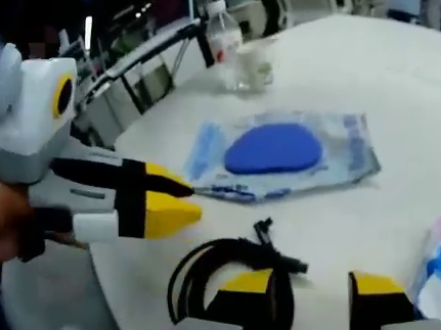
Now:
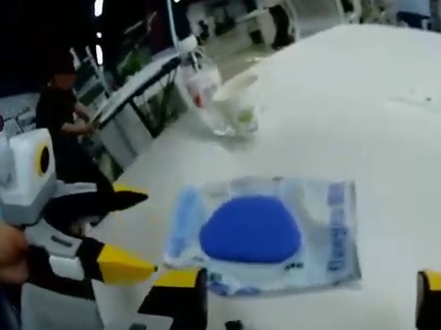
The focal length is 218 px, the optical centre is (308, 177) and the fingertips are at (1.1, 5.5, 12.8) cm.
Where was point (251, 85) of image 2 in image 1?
[270, 44]
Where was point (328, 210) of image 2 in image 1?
[345, 130]
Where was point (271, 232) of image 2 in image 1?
[296, 146]
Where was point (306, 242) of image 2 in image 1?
[327, 153]
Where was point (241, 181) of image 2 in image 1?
[263, 115]
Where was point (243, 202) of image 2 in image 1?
[265, 129]
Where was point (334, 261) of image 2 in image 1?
[355, 163]
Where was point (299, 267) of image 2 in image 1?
[323, 169]
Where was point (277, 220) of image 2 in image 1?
[299, 138]
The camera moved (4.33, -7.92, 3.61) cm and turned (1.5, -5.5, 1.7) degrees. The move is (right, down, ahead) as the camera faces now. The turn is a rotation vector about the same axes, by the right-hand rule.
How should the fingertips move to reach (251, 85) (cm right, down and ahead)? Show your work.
Match in image 1: (270, 44)
Lens distortion: noticeable, but triangulation still works here
Without the rotation = (270, 44) rotated by (-1.5, 5.5, -1.7) degrees = (288, 54)
Parallax in x = 288 − 251 = 37 px
Pixels from centre = 288 − 308 = -20 px
Depth = (focal length × move right − pixels from centre × move ahead) ÷ parallax = (218 × 4.33 − (-20) × 3.61) ÷ 37 = (943.94 − (-72.2)) ÷ 37 = 1016.14 ÷ 37 = 27.5 cm
Right of the camera ≈ -7.9 cm
Down from the camera ≈ -12.9 cm
From the fingertips = (right, down, depth) − fingertips = (-7.9, -12.9, 27.5) − (1.1, 5.5, 12.8) = (-9.0, -18.4, 14.7) cm
Would the fingertips close on that exact spot? no
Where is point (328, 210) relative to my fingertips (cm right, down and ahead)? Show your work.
Match in image 1: (345, 130)
Lens distortion: small
Without the rotation = (345, 130) rotated by (-1.5, 5.5, -1.7) degrees = (365, 134)
Parallax in y = 134 − 210 = -76 px
Pixels from centre = 134 − 177 = -43 px
Depth = (focal length × move down − pixels from centre × move ahead) ÷ parallax = (218 × (-7.92) − (-43) × 3.61) ÷ (-76) = (-1726.56 − (-155.23)) ÷ (-76) = -1571.33 ÷ (-76) = 20.7 cm
Right of the camera = (x − centre x) × depth ÷ focal length = (328 − 308) × 20.7 ÷ 218 = 1.9 cm
Down from the camera = (y − centre y) × depth ÷ focal length = (210 − 177) × 20.7 ÷ 218 = 3.1 cm
From the fingertips = (right, down, depth) − fingertips = (1.9, 3.1, 20.7) − (1.1, 5.5, 12.8) = (0.8, -2.4, 7.9) cm
Would the fingertips close on that exact spot? no
